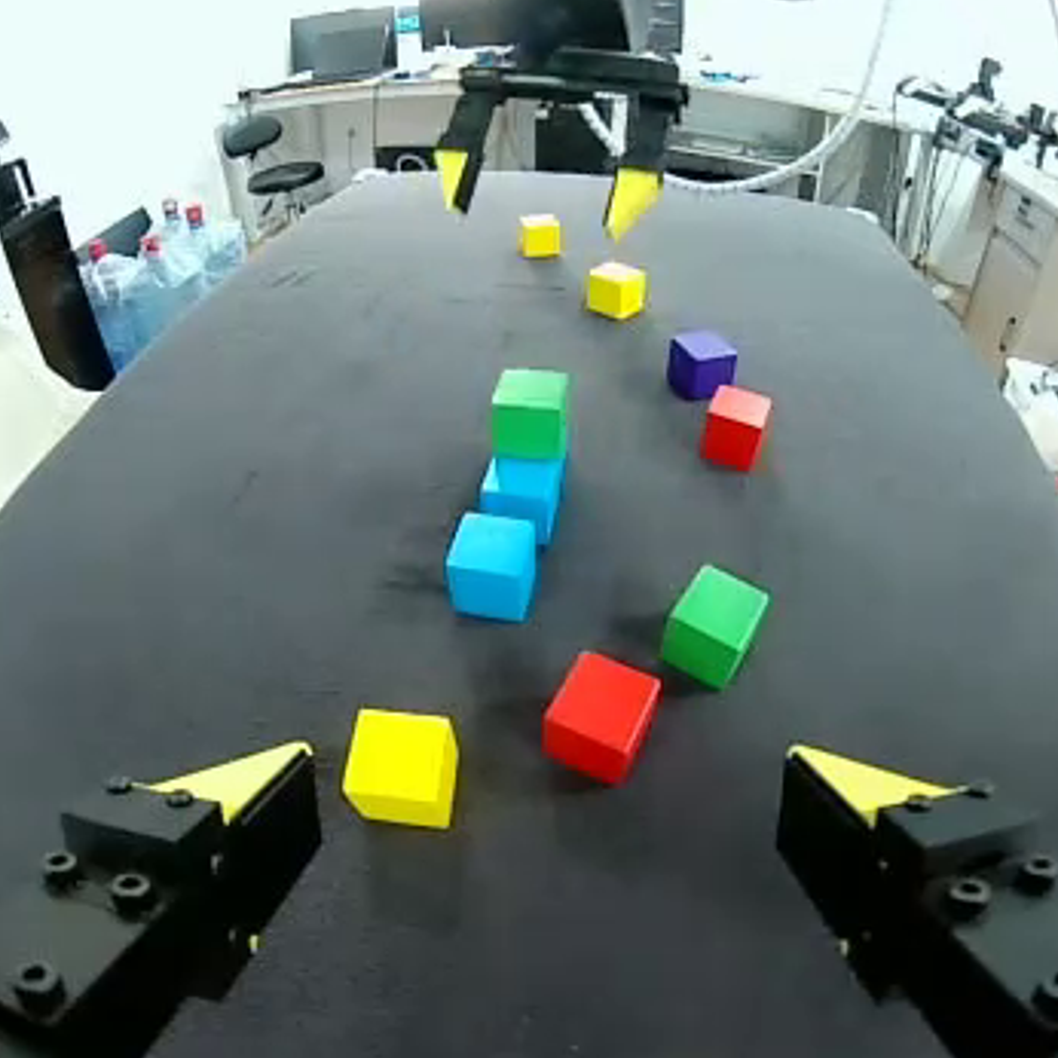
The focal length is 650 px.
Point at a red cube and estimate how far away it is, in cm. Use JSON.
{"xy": [600, 707], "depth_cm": 20.6}
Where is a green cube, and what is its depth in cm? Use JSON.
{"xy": [717, 616], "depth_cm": 23.1}
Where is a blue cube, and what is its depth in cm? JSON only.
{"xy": [493, 551], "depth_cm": 25.4}
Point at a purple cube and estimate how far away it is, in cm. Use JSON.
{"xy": [695, 356], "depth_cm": 36.2}
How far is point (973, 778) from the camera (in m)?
0.204
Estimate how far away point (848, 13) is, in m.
2.010
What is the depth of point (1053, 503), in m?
0.321
